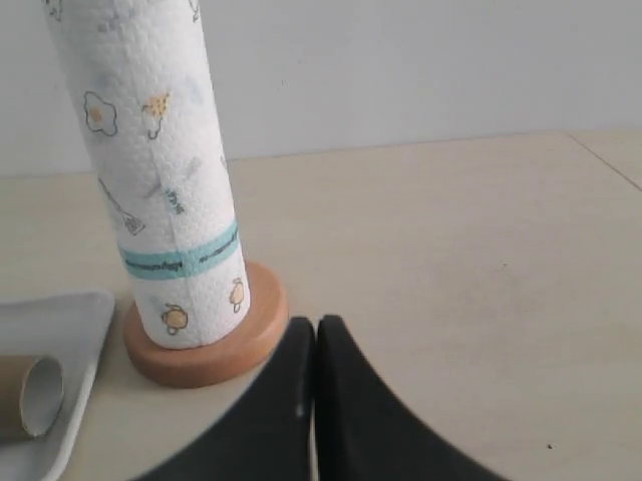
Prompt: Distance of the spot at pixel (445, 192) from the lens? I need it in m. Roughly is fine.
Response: 0.56

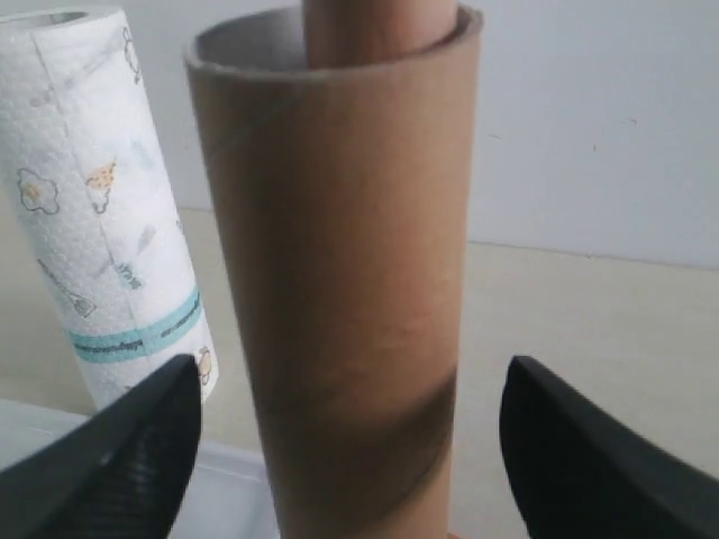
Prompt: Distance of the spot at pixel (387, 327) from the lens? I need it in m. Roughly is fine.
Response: 0.10

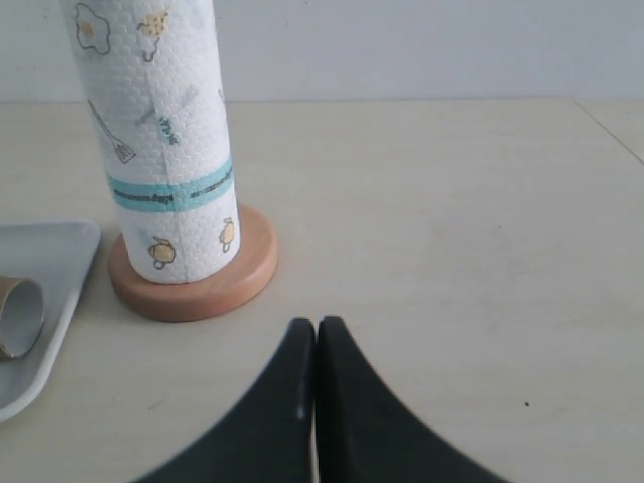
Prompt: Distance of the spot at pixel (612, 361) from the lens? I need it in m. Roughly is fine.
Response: 0.32

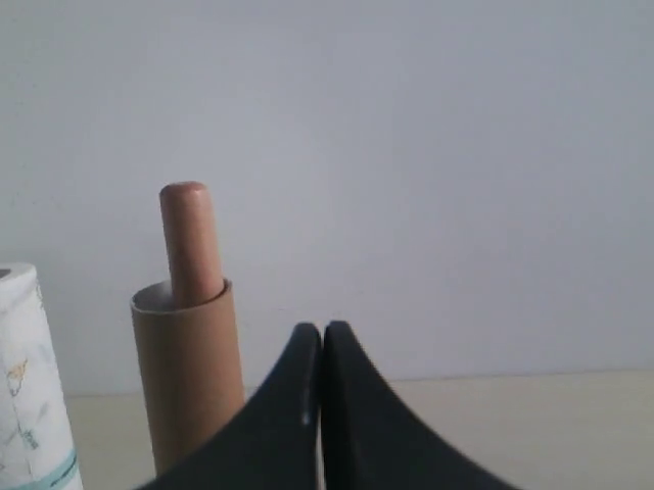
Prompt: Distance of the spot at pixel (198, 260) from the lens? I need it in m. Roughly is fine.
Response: 0.24

